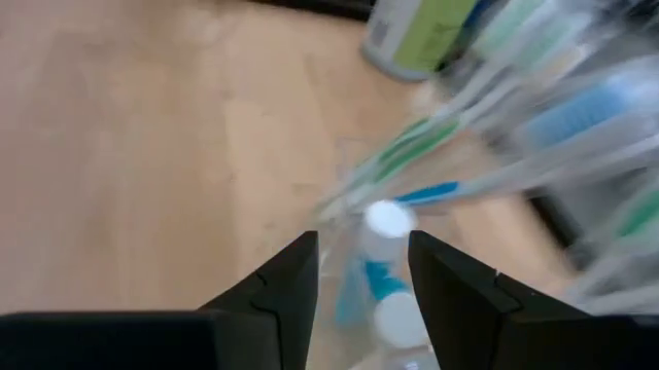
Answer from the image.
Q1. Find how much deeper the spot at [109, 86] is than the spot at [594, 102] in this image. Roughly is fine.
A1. about 149 millimeters

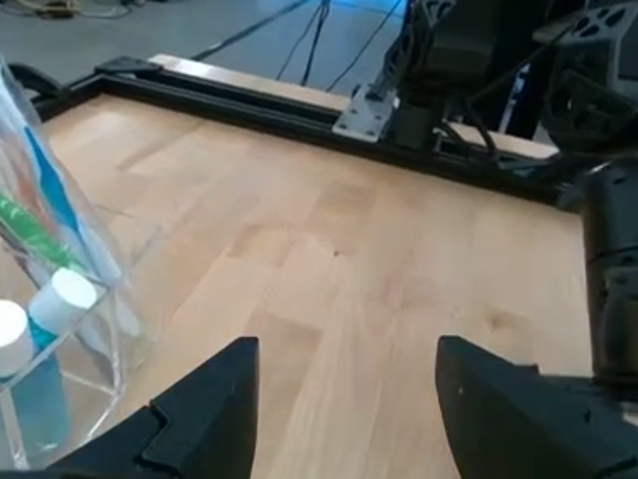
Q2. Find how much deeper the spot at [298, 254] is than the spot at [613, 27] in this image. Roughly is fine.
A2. about 140 millimeters

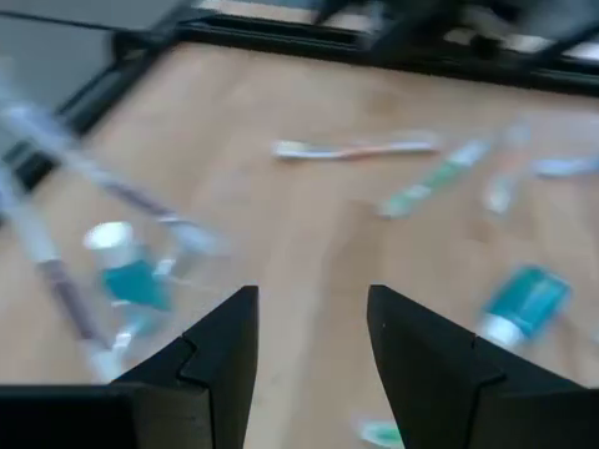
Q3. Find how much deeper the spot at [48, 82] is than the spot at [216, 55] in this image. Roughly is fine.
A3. about 1463 millimeters

